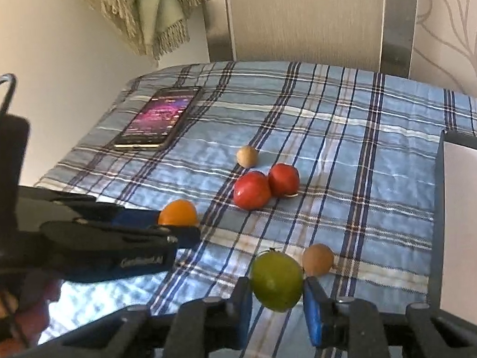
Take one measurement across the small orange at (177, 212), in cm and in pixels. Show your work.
Actual size ≈ 3.0 cm
Endpoints: (160, 212), (196, 212)
Size in pixels = 196 - 160 = 36 px
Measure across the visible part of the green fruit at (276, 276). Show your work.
Actual size ≈ 2.6 cm
Endpoints: (276, 251), (276, 310)
Size in pixels = 310 - 251 = 59 px
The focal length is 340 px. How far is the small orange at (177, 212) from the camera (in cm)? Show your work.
Distance = focal length * actual size / size in pixels = 340 * 3.0 / 36 = 28.3 cm
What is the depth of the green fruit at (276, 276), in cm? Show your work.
Distance = focal length * actual size / size in pixels = 340 * 2.6 / 59 = 15.0 cm
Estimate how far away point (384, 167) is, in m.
0.345
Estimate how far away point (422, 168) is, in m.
0.342
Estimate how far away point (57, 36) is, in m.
0.437
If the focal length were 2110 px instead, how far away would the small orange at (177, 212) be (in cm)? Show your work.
Distance = focal length * actual size / size in pixels = 2110 * 3.0 / 36 = 175.8 cm
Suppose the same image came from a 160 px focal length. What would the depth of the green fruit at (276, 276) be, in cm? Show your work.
Distance = focal length * actual size / size in pixels = 160 * 2.6 / 59 = 7.1 cm
